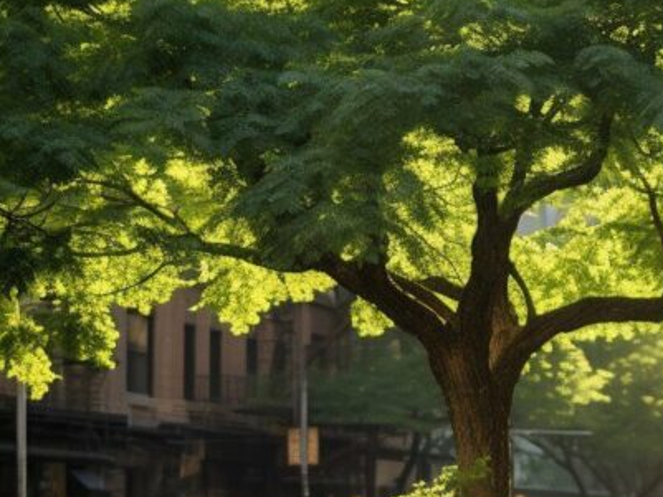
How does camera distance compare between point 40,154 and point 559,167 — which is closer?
point 40,154

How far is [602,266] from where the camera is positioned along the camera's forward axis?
29.4m

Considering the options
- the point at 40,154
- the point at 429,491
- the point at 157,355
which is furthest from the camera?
the point at 157,355

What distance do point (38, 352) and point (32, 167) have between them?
7.86 m

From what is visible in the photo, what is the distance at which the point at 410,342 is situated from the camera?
7511cm

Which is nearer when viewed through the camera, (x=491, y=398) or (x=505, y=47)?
(x=505, y=47)

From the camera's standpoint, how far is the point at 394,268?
26351 millimetres

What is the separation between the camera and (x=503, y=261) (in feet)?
83.9

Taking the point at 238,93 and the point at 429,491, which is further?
the point at 429,491

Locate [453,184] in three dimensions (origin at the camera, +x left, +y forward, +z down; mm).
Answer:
(-1294, 23232, -683)

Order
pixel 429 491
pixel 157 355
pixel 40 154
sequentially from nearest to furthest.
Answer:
pixel 40 154 < pixel 429 491 < pixel 157 355

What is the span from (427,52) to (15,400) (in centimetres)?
3405

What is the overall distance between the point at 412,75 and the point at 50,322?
29.6ft

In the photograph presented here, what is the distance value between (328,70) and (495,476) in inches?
267

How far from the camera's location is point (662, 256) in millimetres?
27070

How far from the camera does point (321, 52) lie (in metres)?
21.4

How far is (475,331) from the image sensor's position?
83.6ft

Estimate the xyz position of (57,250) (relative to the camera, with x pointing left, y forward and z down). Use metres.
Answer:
(2.68, 21.75, 0.02)

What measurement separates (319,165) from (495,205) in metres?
5.95

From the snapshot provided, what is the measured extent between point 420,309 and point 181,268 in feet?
11.9

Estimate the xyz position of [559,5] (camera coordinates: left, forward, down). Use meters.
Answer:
(-2.14, 20.52, -2.28)

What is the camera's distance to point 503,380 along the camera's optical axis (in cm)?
2601

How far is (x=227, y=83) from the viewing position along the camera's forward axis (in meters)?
20.1
